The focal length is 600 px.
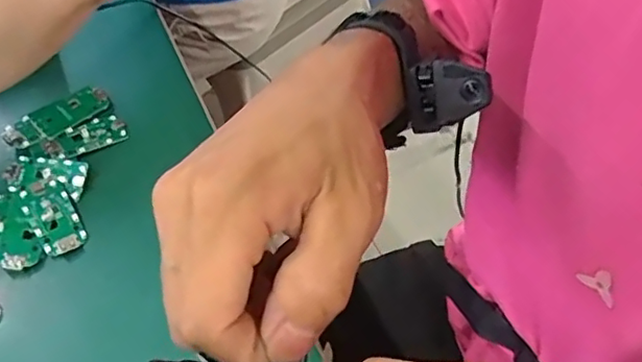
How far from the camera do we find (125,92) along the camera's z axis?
1.726 feet

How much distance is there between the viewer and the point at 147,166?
479 mm

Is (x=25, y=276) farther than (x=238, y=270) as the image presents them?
Yes

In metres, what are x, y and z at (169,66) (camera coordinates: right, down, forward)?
(-0.143, -0.109, 0.564)

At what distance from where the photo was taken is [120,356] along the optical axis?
38.3cm

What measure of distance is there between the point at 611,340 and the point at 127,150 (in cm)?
37.2

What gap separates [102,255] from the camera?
429mm

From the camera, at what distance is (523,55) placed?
0.34m

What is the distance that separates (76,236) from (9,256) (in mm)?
44

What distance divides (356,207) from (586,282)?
19.8cm

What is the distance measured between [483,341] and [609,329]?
0.540ft

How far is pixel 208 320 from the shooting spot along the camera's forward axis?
0.18m

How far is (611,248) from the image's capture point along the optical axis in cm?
30.4

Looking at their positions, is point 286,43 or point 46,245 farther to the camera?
point 286,43

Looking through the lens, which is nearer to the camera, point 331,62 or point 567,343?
point 331,62

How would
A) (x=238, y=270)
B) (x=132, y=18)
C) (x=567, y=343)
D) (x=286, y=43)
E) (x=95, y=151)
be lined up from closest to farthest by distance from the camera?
(x=238, y=270) → (x=567, y=343) → (x=95, y=151) → (x=132, y=18) → (x=286, y=43)

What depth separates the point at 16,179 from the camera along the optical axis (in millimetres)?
457

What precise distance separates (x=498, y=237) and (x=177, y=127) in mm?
276

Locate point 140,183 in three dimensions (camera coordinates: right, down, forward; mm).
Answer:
(-142, 2, 470)

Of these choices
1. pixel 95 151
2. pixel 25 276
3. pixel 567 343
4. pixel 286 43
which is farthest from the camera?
pixel 286 43

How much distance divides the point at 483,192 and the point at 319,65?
0.20 m

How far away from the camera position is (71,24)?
45.1 cm

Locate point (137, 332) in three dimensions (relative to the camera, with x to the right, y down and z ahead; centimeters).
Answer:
(-12.1, 10.0, 39.3)
